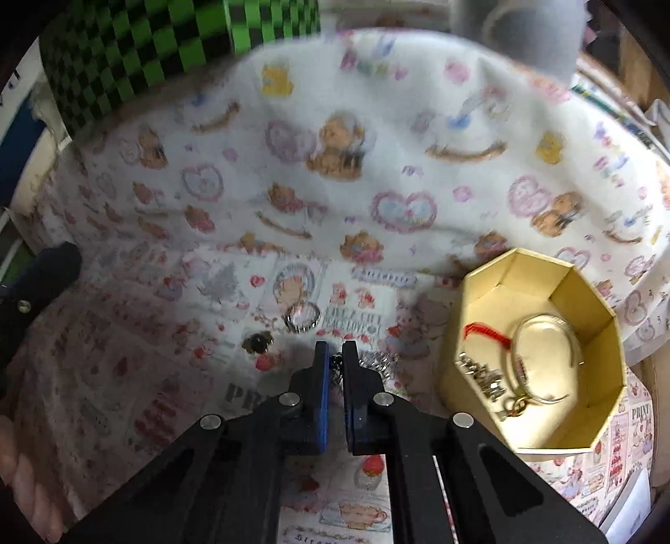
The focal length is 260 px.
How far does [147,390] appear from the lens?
0.125 metres

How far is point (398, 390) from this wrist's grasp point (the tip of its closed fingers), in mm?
40

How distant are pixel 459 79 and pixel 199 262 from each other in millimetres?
209

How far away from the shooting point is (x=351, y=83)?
0.086 meters

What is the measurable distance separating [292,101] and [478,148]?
9.0 cm

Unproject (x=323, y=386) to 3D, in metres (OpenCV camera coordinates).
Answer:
(-0.004, 0.037, 0.085)

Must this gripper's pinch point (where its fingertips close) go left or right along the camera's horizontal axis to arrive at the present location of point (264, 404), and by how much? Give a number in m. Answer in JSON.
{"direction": "left", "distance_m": 0.024}

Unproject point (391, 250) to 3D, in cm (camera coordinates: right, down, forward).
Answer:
(3.7, -2.1, 16.5)

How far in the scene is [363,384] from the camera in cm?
8.8

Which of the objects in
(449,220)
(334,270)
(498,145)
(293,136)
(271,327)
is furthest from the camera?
(334,270)

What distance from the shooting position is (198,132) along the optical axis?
4.61 inches

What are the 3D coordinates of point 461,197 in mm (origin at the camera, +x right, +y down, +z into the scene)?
(67, -45, 120)

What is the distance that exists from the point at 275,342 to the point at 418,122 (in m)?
0.140

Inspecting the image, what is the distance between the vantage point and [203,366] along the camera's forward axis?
0.138m

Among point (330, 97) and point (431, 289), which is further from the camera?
point (431, 289)

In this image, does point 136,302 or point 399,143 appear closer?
point 399,143

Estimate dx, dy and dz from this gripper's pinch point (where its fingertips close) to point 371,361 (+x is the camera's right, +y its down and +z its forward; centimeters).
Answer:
(1.9, 0.8, 0.9)

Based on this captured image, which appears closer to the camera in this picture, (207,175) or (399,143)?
(399,143)

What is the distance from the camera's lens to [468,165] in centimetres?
10.4

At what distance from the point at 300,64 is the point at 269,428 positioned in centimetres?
13.8

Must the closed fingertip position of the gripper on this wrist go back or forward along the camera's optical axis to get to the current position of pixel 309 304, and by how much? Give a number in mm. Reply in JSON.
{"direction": "forward", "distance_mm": 34}

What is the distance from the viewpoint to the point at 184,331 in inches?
5.97

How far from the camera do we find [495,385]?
112 millimetres

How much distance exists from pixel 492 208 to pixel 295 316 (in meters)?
0.133

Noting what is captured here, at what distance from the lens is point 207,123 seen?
0.367ft

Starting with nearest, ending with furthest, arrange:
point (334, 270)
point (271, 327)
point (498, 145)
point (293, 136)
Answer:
point (498, 145), point (293, 136), point (271, 327), point (334, 270)

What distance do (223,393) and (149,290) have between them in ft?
0.373
